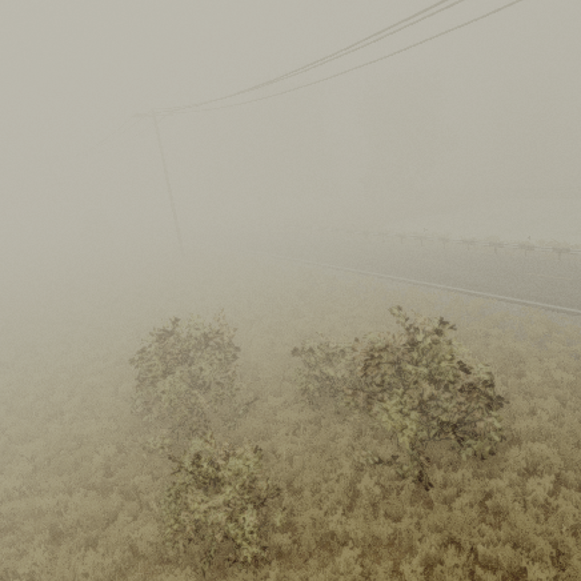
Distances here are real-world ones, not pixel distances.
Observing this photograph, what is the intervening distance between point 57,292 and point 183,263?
359 inches

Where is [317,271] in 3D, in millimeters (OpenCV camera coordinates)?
(1915, -1350, 28190)

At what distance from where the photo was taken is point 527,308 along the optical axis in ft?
56.1

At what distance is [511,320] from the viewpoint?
16425 millimetres

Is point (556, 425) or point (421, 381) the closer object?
point (421, 381)

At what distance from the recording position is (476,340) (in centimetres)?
1498

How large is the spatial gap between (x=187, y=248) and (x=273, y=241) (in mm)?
8713

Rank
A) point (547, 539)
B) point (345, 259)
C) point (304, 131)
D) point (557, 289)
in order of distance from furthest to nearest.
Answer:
point (304, 131) → point (345, 259) → point (557, 289) → point (547, 539)

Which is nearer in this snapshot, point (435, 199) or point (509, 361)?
point (509, 361)

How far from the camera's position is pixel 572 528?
7.66m

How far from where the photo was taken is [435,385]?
8.97 metres

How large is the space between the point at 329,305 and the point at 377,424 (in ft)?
29.6

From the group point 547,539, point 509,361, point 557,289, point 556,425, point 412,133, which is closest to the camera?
point 547,539

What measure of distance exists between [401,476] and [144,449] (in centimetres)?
657

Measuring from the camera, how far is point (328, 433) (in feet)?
37.1

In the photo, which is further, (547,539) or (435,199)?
(435,199)
